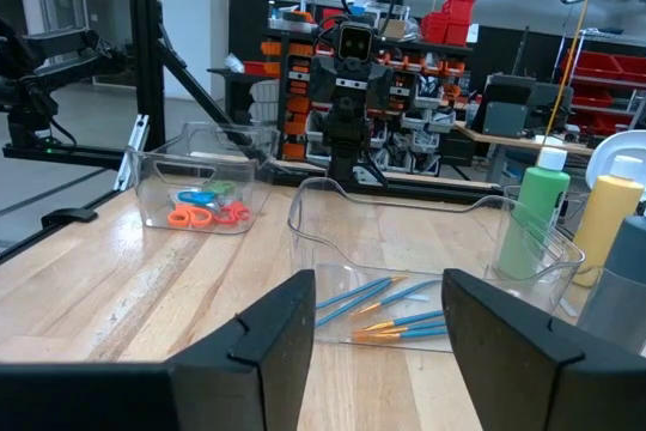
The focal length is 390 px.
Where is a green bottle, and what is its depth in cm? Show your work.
Pixel: (544, 181)
Opposite edges: (516, 207), (555, 220)
Apparent size = sqrt((555 - 516)^2 + (220 - 207)^2) = 41 px
Physical size ≈ 4.7 cm
Distance from the camera = focal length * physical size / apparent size = 390 * 4.7 / 41 = 44.7 cm
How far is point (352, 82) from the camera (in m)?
0.539
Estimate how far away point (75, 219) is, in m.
0.516
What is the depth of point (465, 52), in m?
2.147
